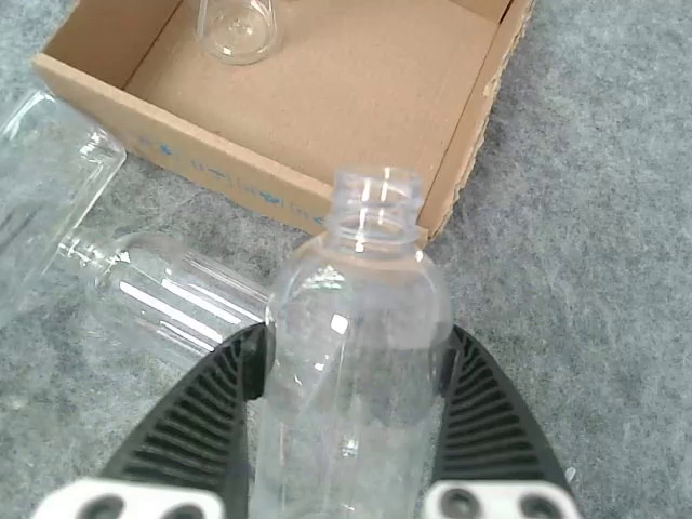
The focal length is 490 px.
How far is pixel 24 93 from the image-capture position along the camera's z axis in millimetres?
232

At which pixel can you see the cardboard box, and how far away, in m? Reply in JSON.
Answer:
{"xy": [216, 167], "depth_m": 0.207}

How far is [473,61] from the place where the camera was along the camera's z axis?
26.1 centimetres

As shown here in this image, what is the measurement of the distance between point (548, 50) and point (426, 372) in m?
0.243

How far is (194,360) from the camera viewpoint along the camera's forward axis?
8.33 inches

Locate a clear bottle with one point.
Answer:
(363, 280)

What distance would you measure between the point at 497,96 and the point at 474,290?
0.118 metres

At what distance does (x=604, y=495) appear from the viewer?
21.4cm

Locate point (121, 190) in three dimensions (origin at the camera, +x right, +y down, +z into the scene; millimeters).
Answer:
(-112, -33, 233)

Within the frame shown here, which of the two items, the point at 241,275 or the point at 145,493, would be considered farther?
the point at 241,275

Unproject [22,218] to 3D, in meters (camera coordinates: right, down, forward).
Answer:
(-0.146, -0.018, 0.213)

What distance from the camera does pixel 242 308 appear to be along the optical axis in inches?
8.73

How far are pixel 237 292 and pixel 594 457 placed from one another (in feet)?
0.582

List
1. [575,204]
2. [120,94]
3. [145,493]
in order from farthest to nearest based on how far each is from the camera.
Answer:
[575,204] > [120,94] > [145,493]

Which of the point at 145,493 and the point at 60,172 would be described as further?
the point at 60,172

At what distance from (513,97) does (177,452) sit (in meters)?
0.264

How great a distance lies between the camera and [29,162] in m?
0.222

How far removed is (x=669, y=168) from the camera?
0.279 m

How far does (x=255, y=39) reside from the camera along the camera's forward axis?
0.266 meters
